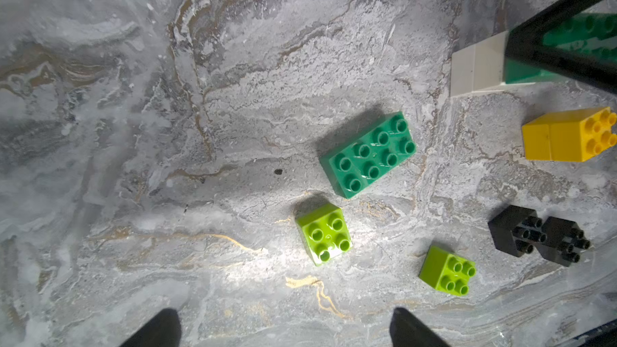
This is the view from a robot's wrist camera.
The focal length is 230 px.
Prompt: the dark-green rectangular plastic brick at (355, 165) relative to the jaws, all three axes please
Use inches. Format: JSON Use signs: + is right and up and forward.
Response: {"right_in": 1.8, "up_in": 1.4, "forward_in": 3.4}

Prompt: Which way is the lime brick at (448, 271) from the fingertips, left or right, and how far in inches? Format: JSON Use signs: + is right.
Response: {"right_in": 5.3}

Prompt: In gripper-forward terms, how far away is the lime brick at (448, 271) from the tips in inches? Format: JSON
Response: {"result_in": 3.2}

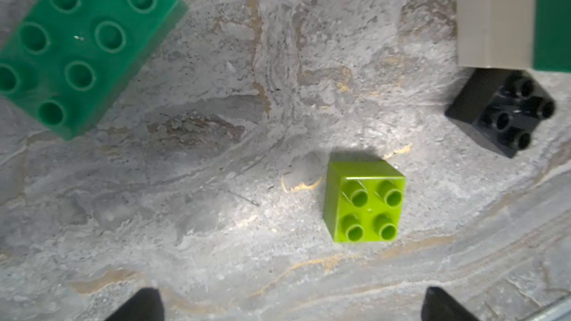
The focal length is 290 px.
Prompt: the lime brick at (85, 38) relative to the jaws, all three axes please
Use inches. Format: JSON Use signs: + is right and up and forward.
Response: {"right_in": -2.7, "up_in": 2.9, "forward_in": 1.5}

